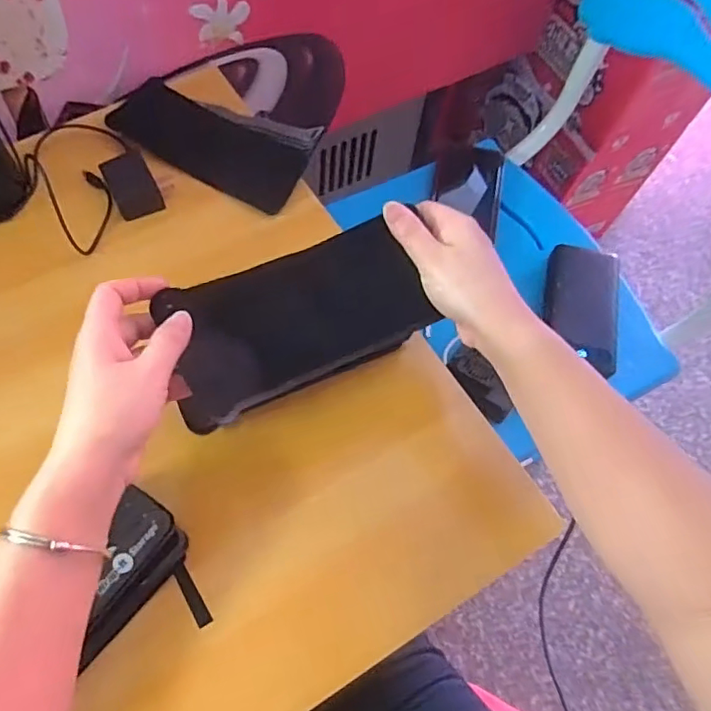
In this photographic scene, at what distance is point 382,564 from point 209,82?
0.562 meters

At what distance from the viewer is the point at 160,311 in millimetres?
344

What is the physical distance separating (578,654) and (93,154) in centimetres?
102.5

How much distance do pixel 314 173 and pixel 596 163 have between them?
19.68 inches

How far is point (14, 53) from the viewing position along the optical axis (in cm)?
54.1

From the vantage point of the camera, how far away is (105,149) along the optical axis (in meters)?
0.566

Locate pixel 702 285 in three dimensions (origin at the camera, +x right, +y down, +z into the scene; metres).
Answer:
(0.803, -0.149, 1.343)

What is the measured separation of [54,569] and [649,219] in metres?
1.474

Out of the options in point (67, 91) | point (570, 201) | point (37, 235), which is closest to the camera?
point (37, 235)

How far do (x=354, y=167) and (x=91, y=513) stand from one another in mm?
945

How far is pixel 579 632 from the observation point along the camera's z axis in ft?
2.959

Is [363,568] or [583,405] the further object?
[363,568]

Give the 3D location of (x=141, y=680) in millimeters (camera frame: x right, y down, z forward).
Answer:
(-165, 252, 380)

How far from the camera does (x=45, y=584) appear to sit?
0.235m

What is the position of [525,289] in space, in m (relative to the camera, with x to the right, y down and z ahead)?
(0.197, -0.071, 0.666)

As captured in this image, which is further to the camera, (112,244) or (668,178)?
(668,178)

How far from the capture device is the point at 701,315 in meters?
1.272

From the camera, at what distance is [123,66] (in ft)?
2.018

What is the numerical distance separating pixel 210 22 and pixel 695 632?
71.4cm

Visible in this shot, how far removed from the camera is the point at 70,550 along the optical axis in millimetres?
240

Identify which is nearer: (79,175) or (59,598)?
(59,598)

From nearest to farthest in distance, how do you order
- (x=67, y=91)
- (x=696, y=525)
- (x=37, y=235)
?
(x=696, y=525) → (x=37, y=235) → (x=67, y=91)

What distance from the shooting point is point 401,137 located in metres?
1.100
